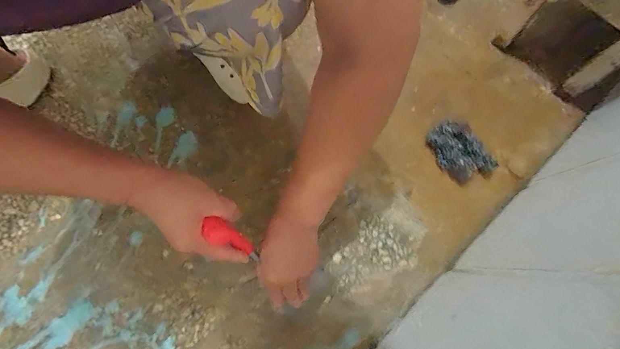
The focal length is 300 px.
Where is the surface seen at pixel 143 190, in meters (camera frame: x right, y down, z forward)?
(-0.165, 0.016, 0.295)

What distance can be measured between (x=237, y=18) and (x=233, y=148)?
0.335 meters

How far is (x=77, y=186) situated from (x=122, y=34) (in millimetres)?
471

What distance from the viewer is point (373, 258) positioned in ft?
1.577

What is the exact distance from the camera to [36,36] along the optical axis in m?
0.583

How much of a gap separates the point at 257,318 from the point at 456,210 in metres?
0.368

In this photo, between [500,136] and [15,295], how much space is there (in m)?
0.847

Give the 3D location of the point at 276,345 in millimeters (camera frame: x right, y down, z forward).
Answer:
(-50, 254, 443)

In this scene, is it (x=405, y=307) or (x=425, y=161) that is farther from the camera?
(x=425, y=161)

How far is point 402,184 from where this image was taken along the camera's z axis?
20.50 inches

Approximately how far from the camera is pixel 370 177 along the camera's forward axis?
522 millimetres

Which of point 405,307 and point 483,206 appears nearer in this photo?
point 405,307

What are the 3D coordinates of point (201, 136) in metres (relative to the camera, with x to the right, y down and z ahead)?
(-0.200, -0.070, 0.549)

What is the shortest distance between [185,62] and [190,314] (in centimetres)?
45.7

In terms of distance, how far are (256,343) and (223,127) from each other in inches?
14.44

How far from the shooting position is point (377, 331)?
1.477 feet

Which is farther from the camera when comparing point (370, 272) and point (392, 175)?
point (392, 175)

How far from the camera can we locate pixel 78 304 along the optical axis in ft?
1.493

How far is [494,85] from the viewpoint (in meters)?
0.585

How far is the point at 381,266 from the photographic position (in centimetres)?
47.8

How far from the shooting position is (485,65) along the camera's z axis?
602 millimetres
